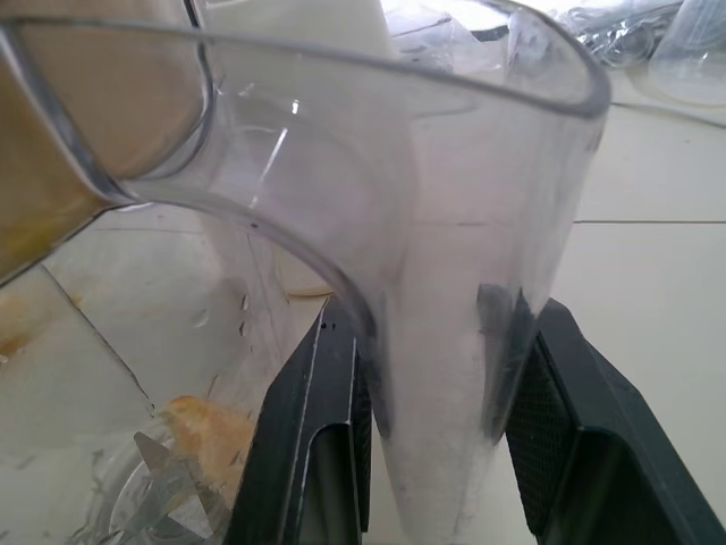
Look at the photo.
**Question:** what's the real distance the point at (363, 379) to the point at (706, 30)
Roughly is fine.
**Answer:** 0.47 m

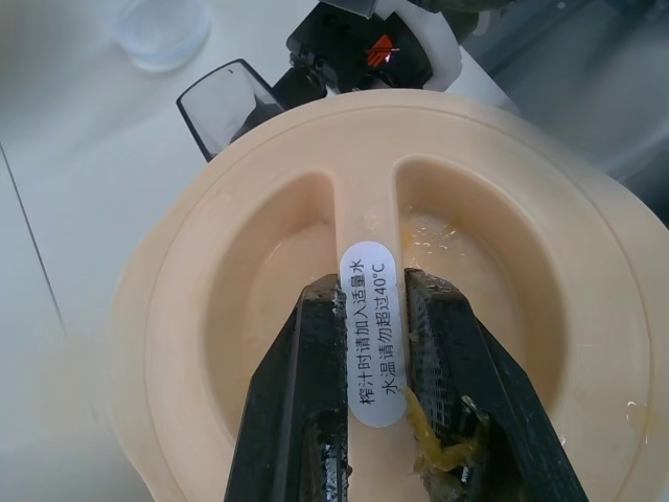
**Question:** what's the real distance the point at (199, 341) to the point at (382, 170)
Roughly is fine.
**Answer:** 0.07 m

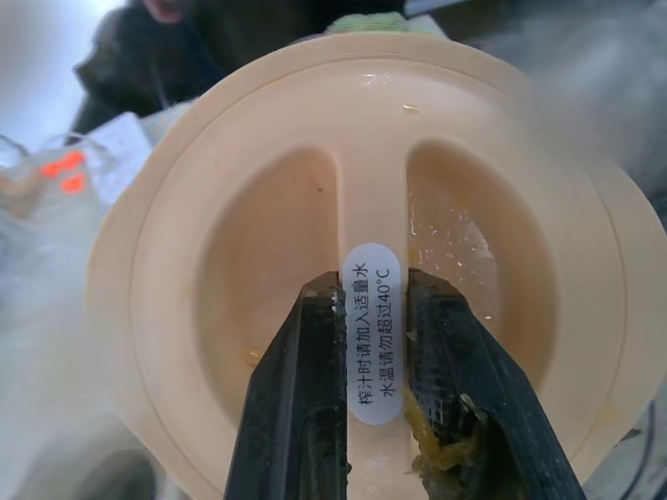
**Question:** what's the real distance the point at (165, 140) to the point at (460, 207)
Roughly is fine.
**Answer:** 0.08 m

